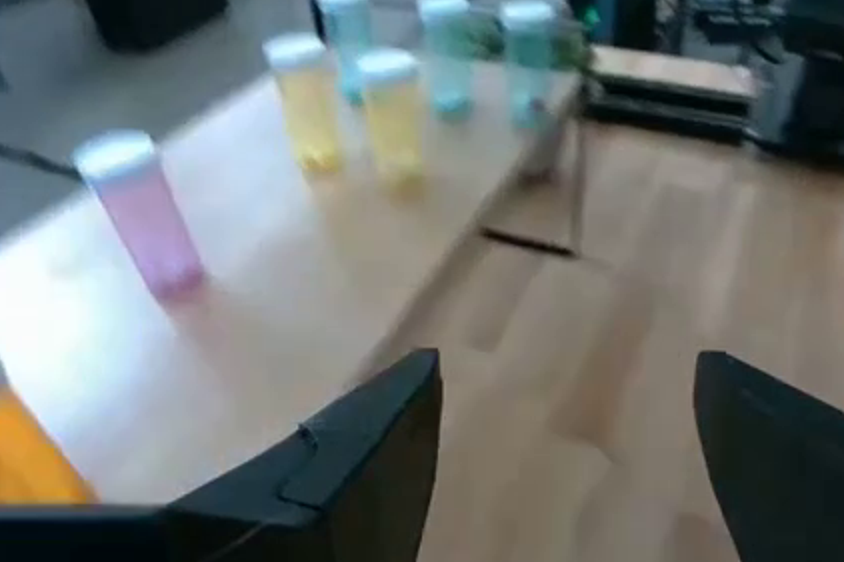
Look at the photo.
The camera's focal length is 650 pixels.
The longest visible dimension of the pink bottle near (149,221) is 6.6 centimeters.
